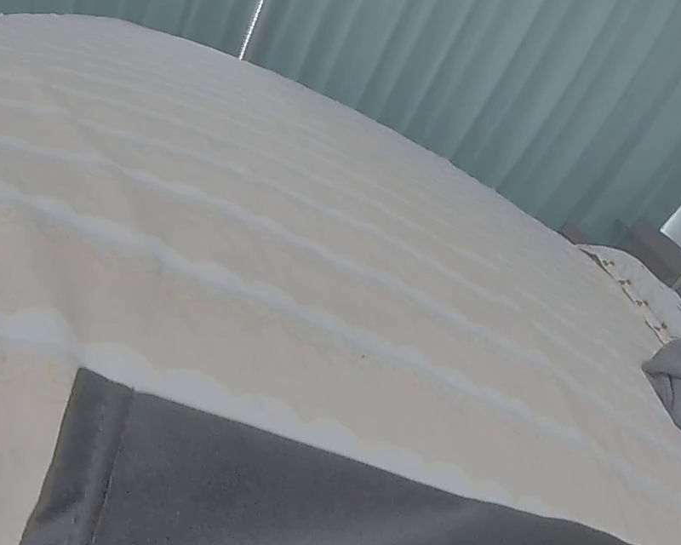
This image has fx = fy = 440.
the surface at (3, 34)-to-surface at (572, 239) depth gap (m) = 1.301
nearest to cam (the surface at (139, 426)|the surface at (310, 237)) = surface at (139, 426)
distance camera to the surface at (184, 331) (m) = 0.162
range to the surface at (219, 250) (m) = 0.226
